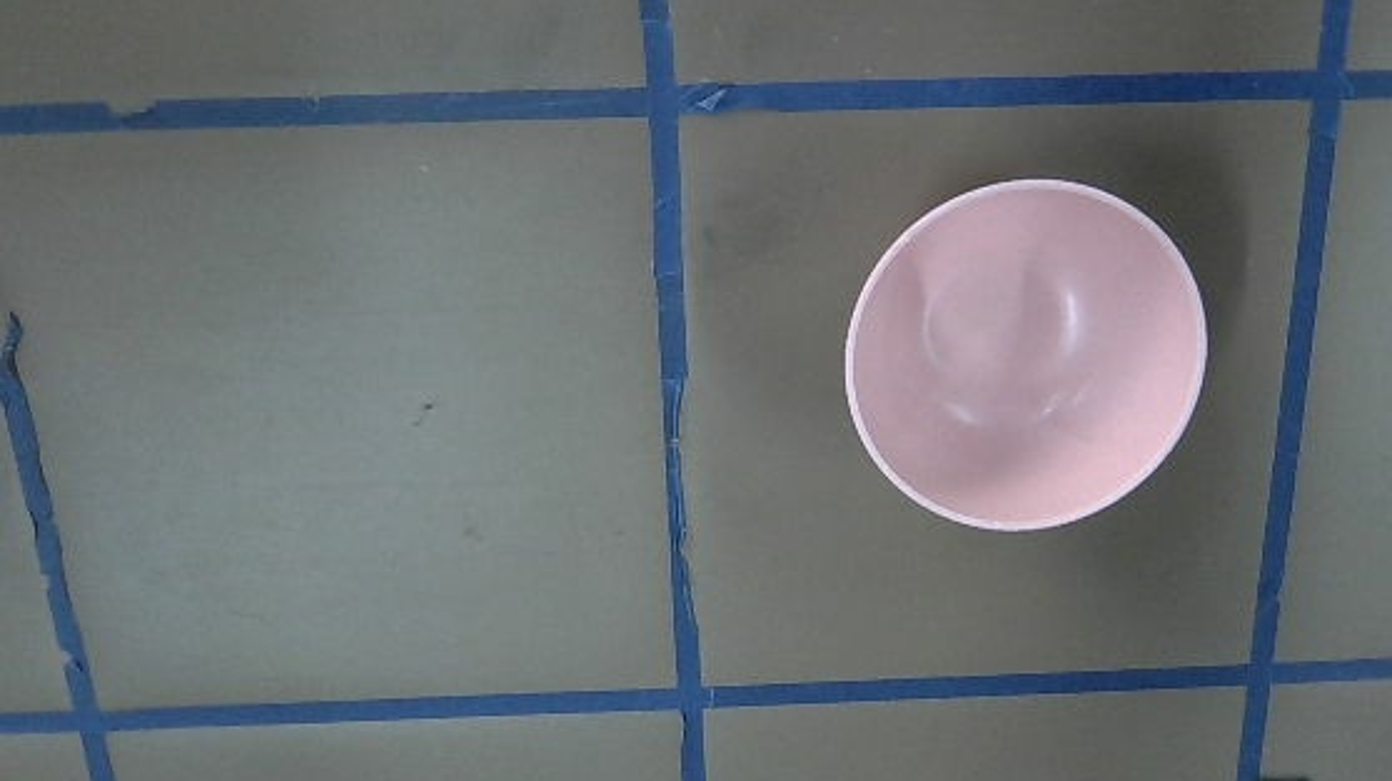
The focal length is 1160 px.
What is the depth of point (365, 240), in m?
0.411
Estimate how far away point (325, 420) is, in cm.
43.0
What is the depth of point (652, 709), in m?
0.474
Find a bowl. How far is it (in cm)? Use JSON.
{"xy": [1029, 340], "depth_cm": 42.8}
